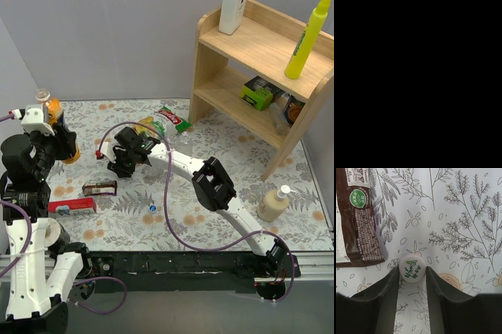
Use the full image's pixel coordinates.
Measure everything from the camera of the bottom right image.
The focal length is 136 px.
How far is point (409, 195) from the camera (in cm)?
14.4
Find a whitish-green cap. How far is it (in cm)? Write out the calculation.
Location: (412, 267)
Edges: (412, 253), (412, 282)
Size in pixels = 282 - 253 = 29 px
Actual size: about 3.2 cm
Distance from the camera = focal length * actual size / size in pixels = 136 * 3.2 / 29 = 15.0 cm
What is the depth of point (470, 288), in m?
0.161
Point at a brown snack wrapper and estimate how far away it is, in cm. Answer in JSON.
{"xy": [348, 219], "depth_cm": 12.7}
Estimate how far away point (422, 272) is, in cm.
14.6
